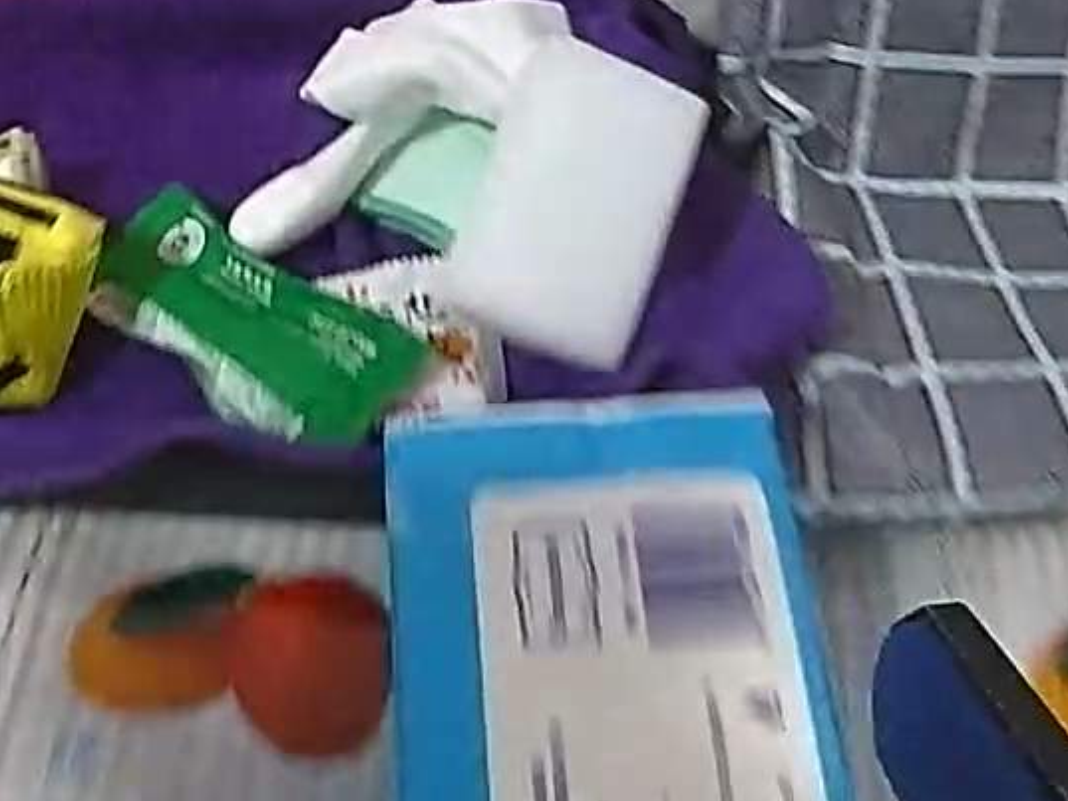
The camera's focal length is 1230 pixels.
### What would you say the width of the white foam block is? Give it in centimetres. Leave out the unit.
5.1

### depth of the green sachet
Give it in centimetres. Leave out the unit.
33.9

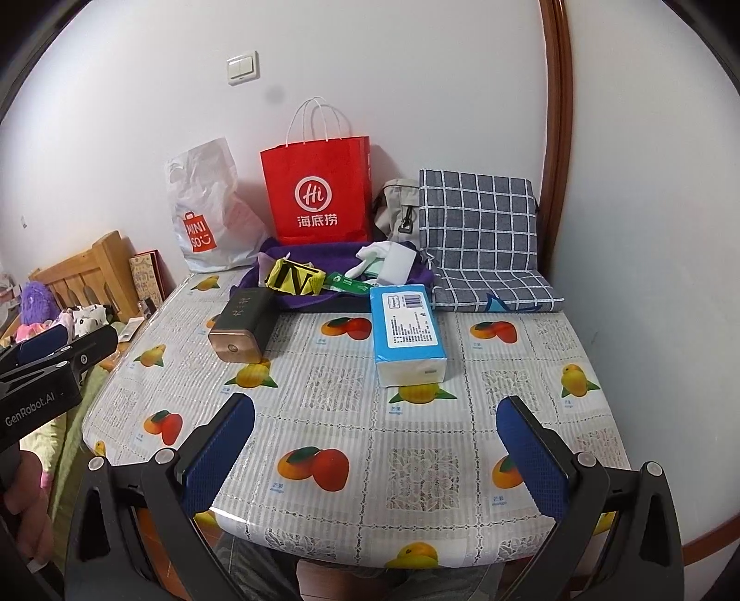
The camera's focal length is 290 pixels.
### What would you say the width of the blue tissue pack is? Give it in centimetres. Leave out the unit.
8.8

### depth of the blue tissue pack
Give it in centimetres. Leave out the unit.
34.7

